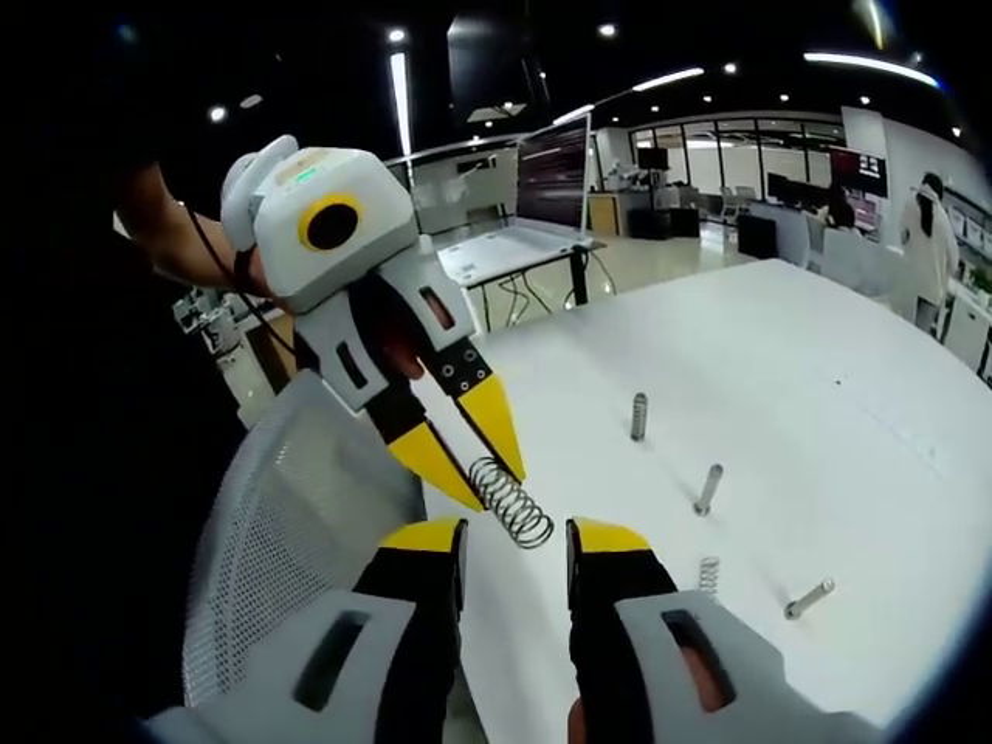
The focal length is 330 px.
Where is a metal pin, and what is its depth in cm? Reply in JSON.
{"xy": [715, 476], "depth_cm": 21.4}
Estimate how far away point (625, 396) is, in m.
0.406
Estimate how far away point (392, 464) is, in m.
0.353
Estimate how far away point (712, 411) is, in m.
0.342
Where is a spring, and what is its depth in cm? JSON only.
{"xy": [518, 512], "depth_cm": 12.6}
